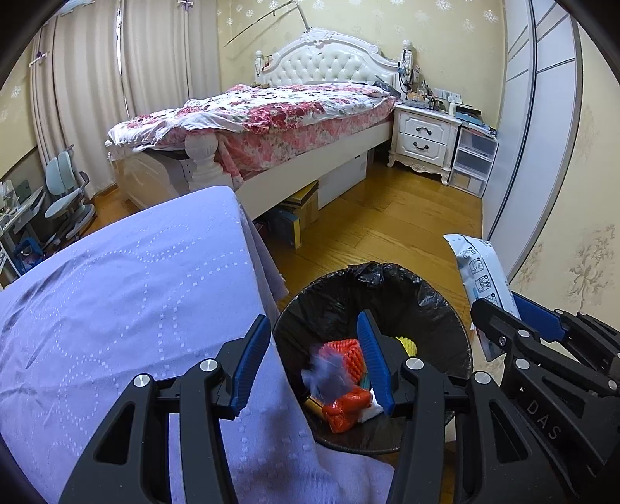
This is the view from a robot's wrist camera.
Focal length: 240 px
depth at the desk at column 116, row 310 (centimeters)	16.0
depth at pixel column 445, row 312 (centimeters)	29.9
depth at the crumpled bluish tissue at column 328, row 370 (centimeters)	29.1
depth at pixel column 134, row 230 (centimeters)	25.0
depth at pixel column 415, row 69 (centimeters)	139.6
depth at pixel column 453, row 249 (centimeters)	14.2
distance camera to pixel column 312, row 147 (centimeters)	94.9
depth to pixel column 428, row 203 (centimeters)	138.7
